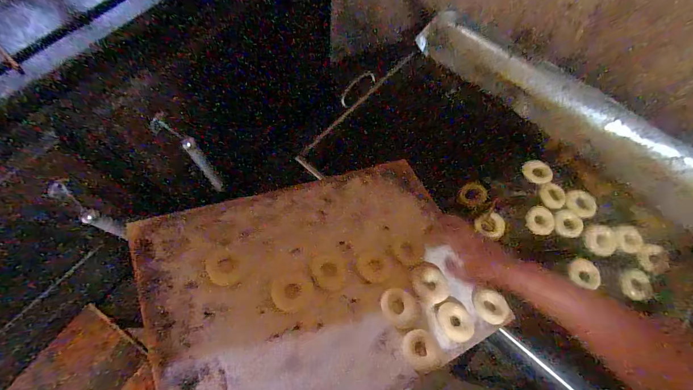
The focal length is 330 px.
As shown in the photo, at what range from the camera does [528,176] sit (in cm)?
85.3

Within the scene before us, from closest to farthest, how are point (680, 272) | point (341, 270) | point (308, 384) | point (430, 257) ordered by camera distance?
point (308, 384)
point (341, 270)
point (430, 257)
point (680, 272)

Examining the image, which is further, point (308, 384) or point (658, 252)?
point (658, 252)

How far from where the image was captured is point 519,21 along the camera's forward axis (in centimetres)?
78.3

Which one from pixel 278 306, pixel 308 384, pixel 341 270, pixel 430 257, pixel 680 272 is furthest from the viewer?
pixel 680 272

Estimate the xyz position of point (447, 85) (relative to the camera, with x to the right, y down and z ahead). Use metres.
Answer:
(0.272, -0.296, 0.886)

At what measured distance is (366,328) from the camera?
563 mm

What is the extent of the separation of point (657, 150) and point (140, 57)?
1098 millimetres

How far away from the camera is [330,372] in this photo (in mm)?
515

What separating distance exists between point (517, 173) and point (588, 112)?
0.700ft

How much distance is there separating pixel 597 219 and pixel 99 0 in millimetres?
1111

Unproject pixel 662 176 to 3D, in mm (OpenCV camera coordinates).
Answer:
(742, -43, 771)

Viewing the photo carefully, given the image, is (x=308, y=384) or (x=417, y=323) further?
(x=417, y=323)

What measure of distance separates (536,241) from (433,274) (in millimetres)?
339

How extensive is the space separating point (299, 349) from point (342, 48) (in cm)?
65.2

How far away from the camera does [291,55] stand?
0.74 meters

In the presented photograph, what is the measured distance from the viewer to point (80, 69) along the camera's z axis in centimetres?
47.5

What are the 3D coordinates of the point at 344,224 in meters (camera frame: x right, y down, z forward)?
(-0.004, 0.059, 0.666)

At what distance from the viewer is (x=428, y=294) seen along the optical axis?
0.62 m

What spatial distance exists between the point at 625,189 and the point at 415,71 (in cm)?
59.7

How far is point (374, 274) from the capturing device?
24.16 inches

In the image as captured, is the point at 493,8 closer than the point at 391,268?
No

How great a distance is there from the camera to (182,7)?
58.0cm
